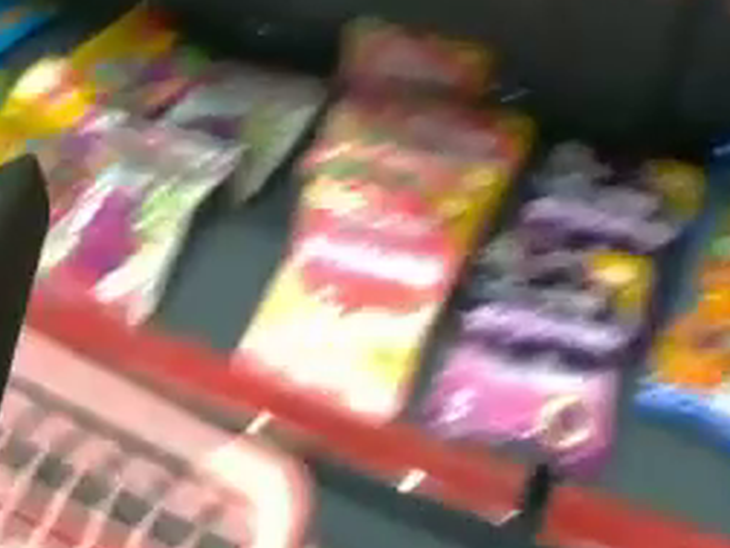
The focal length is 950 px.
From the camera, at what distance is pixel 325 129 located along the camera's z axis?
2.380ft

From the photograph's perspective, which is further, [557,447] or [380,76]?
[380,76]

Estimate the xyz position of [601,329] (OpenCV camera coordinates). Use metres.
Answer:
(0.153, 0.035, 0.618)

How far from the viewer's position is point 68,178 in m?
0.72

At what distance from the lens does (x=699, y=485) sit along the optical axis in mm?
571

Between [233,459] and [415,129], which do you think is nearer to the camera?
[233,459]

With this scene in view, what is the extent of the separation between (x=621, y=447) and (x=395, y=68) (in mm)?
340

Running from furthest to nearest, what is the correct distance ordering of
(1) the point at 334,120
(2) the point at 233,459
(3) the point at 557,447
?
1. (1) the point at 334,120
2. (3) the point at 557,447
3. (2) the point at 233,459

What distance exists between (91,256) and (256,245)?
118mm

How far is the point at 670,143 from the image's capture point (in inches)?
28.05

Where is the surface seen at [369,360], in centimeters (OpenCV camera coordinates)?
(0.2, 5.6, 61.5)

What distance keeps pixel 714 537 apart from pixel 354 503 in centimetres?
24.4

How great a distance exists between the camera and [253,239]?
2.259 ft

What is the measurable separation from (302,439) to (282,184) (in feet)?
0.64

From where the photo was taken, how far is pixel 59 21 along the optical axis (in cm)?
84.8

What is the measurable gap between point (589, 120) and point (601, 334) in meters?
0.19

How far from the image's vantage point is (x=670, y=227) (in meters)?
0.66

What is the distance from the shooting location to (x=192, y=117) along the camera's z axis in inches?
29.33

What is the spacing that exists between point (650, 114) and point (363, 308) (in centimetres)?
26.7

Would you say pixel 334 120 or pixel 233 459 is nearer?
pixel 233 459

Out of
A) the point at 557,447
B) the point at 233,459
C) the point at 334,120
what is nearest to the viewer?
the point at 233,459

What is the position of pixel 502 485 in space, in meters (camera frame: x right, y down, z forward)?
(0.084, 0.130, 0.590)

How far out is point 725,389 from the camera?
57.6 cm
